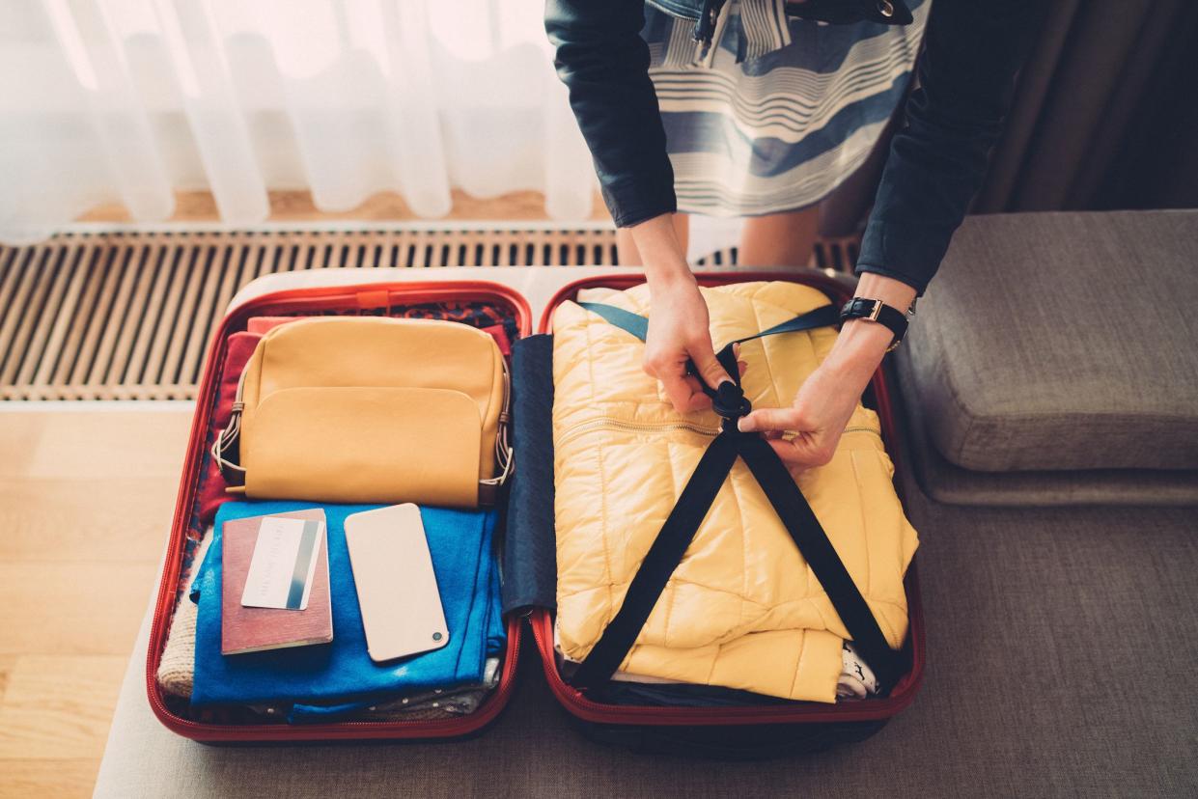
the open suitcase at (517, 550) → the white card at (283, 564) length - 8.1 inches
the yellow toiletry bag at (371, 413) camera range - 38.7 inches
3D dist the yellow toiletry bag at (371, 413) to the white phone at (396, 582) - 6.7 inches
the spot at (108, 370) distance from the spot at (1082, 438) - 49.3 inches
camera-to-white phone at (396, 582) distance - 35.7 inches
